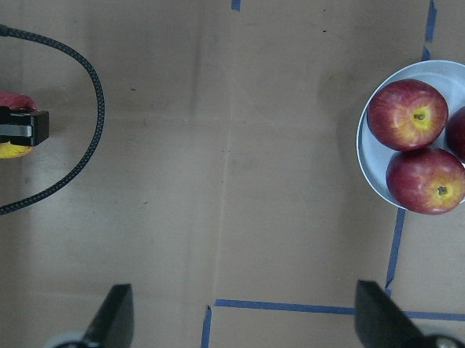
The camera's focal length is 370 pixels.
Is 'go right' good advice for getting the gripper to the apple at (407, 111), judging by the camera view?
yes
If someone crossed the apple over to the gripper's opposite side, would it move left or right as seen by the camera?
left
